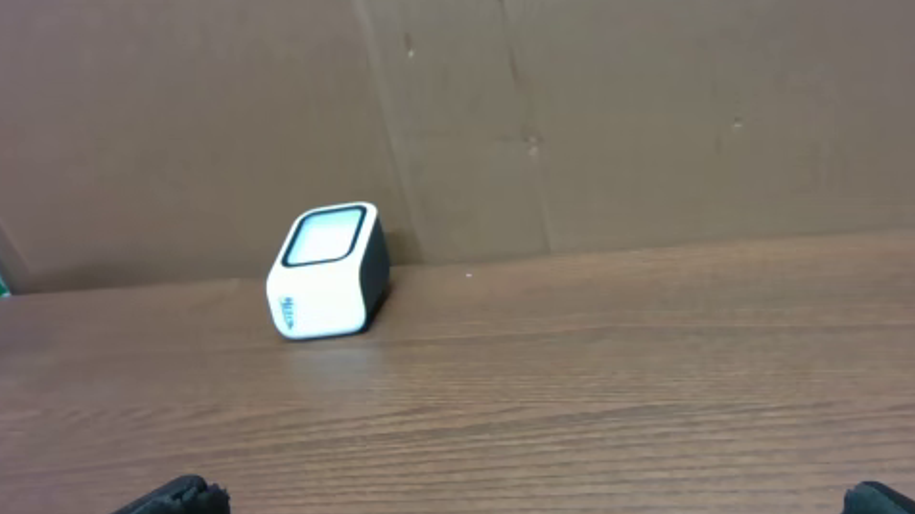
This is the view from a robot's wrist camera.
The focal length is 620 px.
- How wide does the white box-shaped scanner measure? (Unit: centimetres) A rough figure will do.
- 11 cm.
